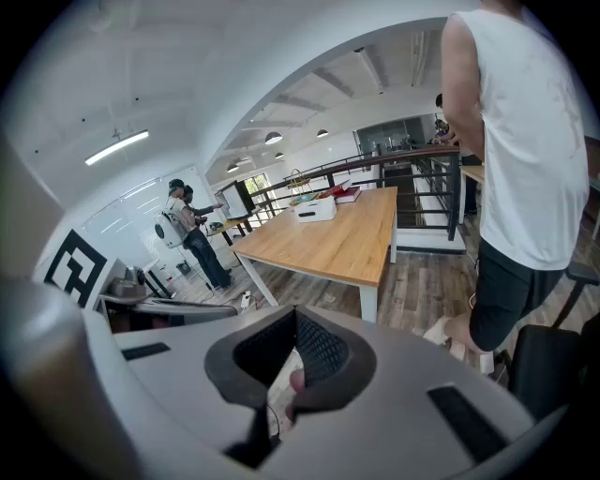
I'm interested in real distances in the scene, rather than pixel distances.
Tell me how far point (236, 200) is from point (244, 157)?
16.793 ft

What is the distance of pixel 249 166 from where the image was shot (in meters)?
5.640

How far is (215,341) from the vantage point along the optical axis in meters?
0.054

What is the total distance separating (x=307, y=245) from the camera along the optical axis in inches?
25.65

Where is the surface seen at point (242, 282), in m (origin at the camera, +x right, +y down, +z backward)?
(-0.808, 0.651, -1.873)

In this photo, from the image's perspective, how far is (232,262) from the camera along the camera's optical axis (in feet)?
8.295

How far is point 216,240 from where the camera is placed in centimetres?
348.0

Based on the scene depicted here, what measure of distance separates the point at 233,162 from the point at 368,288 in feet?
21.100

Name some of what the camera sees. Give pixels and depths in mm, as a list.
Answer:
- holder (315, 209): 828 mm

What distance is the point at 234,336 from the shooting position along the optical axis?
62 millimetres

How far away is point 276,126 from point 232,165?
2313 mm

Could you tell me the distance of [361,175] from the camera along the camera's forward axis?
5.570m

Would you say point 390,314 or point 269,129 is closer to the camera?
point 390,314

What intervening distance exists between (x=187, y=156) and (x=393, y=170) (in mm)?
7135

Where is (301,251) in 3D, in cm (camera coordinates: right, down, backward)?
(0.9, 6.6, -62.1)

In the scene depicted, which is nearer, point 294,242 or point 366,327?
point 366,327

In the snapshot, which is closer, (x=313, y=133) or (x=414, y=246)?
(x=414, y=246)

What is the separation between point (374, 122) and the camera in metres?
4.223
